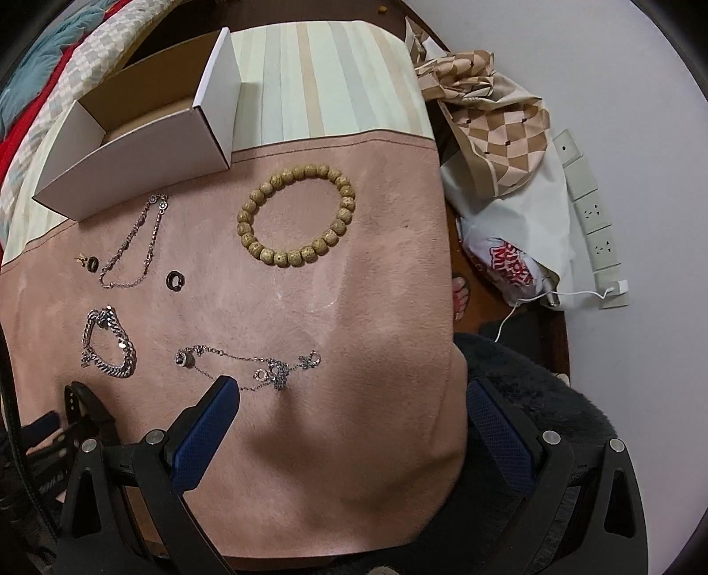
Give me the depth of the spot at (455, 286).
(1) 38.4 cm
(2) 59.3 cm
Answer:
(2)
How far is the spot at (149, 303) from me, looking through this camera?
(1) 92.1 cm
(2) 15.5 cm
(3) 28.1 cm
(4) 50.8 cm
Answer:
(2)
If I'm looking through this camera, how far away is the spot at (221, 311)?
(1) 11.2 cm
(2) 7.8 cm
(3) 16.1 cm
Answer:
(3)
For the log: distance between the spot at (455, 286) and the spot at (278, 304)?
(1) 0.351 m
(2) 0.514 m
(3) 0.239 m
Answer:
(2)
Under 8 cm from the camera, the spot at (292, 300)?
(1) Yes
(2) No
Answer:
(2)
